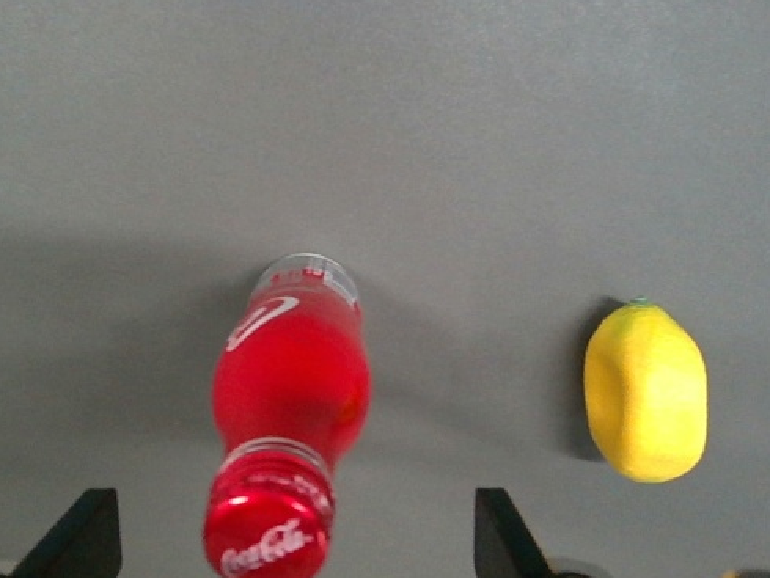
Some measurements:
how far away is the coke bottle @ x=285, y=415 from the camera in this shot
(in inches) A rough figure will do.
Depth: 6 inches.
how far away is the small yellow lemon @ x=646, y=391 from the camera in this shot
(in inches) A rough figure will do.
Depth: 10 inches.
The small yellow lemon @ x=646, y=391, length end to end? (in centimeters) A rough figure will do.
Around 8 centimeters, longest side.
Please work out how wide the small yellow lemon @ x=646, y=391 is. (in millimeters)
About 53 millimeters, judging by the image.
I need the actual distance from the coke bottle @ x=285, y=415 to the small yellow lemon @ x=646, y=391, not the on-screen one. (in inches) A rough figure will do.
The distance is about 7 inches.
